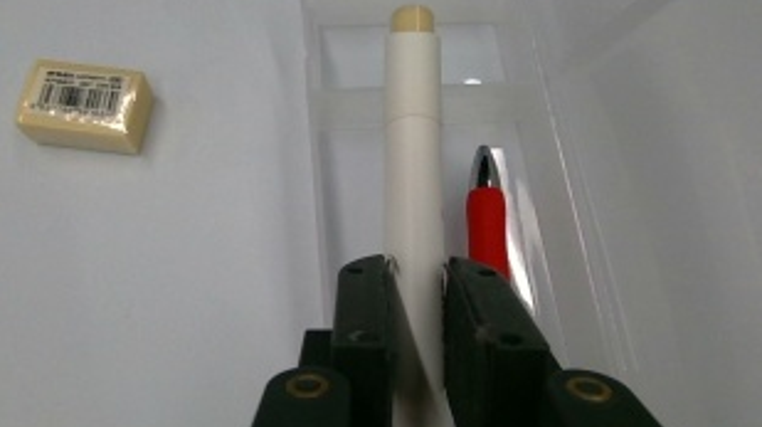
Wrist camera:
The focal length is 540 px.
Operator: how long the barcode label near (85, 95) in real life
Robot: 24 mm
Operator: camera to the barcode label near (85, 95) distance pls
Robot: 157 mm
